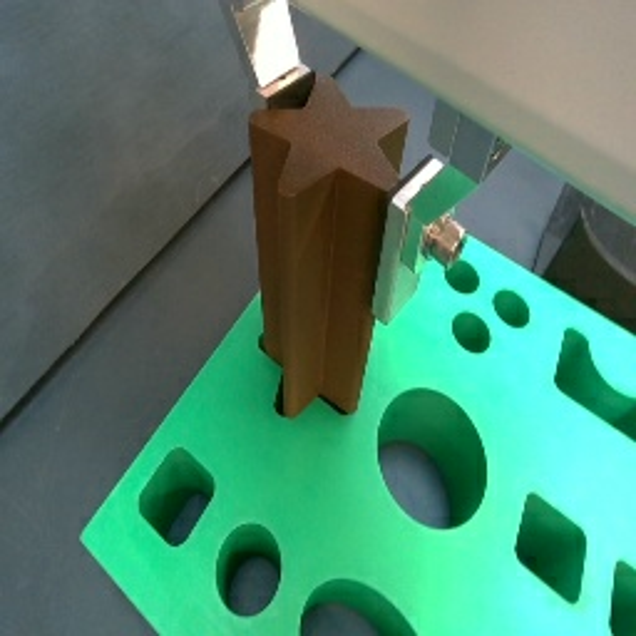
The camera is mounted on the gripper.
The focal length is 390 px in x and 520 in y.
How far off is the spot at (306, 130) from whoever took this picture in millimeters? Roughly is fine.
124
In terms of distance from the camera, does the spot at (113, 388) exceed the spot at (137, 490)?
yep
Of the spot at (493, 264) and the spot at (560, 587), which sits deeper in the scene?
spot at (493, 264)
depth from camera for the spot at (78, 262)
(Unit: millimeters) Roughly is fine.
243
